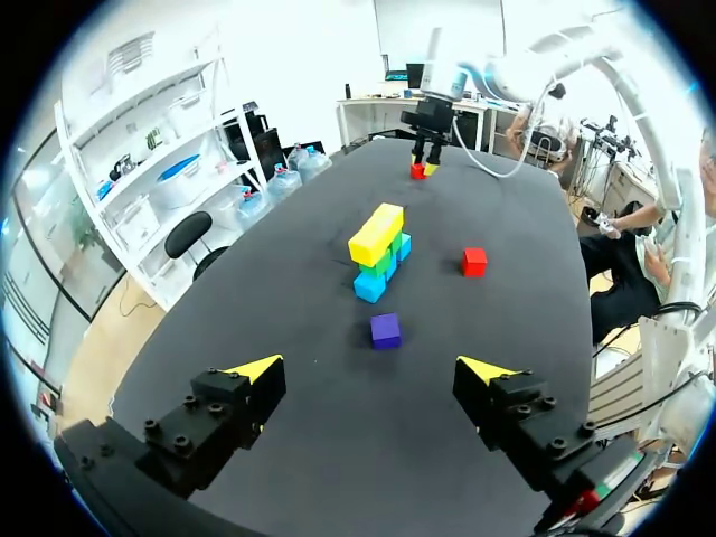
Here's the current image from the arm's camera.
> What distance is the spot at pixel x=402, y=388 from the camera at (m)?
0.234
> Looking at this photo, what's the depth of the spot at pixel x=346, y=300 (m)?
0.324
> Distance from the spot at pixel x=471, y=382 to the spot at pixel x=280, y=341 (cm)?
26.3
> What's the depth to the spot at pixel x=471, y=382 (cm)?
8.4
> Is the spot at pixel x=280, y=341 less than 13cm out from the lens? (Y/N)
N
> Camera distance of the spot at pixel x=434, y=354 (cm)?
25.8
